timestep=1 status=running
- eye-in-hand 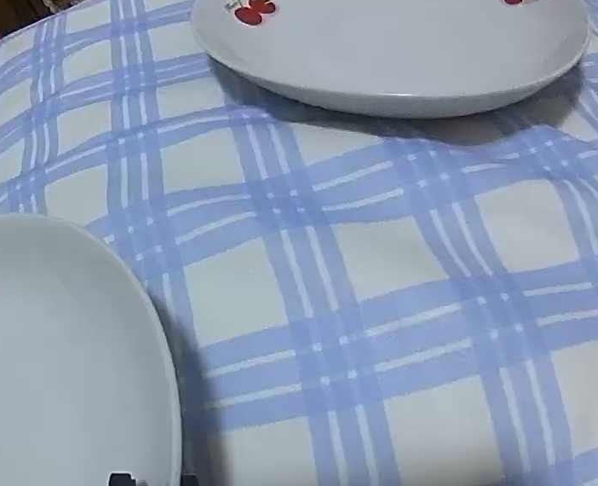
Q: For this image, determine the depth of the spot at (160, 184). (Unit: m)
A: 0.186
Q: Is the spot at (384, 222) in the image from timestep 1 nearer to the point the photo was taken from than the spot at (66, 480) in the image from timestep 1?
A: No.
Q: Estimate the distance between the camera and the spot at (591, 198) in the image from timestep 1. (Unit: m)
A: 0.159
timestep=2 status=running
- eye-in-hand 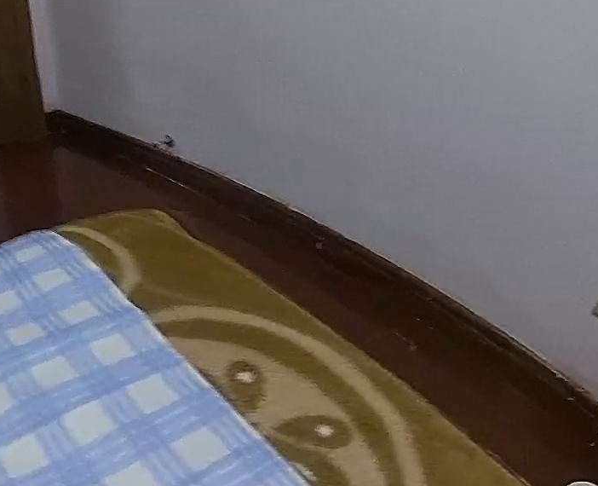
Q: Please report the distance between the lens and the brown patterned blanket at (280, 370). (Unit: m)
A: 0.396
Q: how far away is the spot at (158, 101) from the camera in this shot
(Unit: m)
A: 1.581
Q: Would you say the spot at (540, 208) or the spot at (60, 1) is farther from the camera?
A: spot at (60, 1)
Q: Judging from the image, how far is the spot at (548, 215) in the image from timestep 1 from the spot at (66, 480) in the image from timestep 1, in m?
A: 0.168
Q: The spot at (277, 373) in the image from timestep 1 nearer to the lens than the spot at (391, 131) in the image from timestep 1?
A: Yes.
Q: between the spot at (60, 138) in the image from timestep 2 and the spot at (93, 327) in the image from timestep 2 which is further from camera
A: spot at (60, 138) in the image from timestep 2
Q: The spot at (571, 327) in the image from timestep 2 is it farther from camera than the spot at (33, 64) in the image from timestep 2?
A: No.
